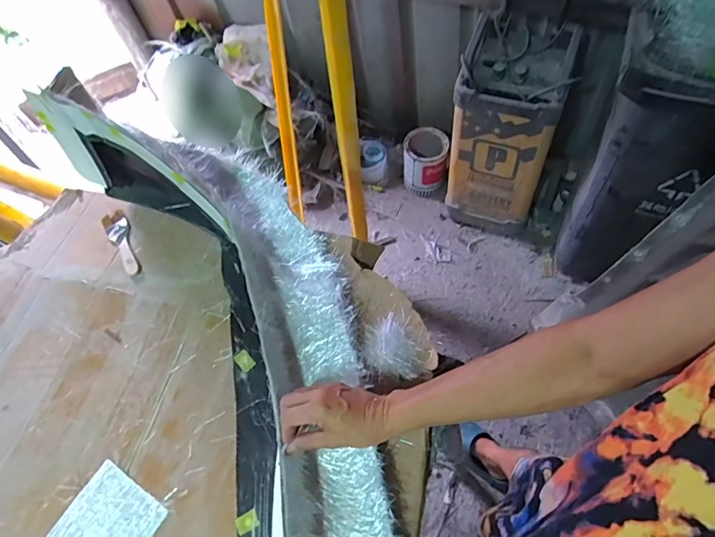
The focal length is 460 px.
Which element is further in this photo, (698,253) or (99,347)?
(698,253)

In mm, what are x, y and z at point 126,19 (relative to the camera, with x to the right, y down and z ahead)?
(-930, -1008, 1909)

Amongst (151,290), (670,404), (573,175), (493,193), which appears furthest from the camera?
(573,175)

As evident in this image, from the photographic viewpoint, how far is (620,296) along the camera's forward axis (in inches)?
44.61

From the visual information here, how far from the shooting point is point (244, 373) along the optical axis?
637mm

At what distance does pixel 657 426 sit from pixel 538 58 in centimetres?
124.0

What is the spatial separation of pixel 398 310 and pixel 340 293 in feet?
0.293

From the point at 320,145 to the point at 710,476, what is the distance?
169.8cm

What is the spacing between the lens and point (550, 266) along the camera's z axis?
156.1cm

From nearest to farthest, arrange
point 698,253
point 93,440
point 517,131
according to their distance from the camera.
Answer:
point 93,440 < point 698,253 < point 517,131

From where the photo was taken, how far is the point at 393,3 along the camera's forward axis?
143.6 cm

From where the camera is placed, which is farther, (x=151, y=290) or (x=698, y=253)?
(x=698, y=253)

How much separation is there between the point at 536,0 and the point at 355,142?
0.659 metres

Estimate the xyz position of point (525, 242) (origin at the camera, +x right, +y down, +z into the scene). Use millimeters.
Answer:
(605, -94, 1623)

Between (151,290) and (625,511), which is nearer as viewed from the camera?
(625,511)

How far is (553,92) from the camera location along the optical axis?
119.7 cm

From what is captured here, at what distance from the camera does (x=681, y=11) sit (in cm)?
79.9

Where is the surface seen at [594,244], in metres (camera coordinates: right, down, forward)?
(0.704, -0.071, 1.328)

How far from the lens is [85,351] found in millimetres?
736

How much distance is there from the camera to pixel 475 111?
4.202 feet

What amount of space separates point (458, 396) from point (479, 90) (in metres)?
1.007

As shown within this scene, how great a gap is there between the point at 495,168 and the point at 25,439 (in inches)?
51.13

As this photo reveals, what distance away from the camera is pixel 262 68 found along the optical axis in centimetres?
178.3
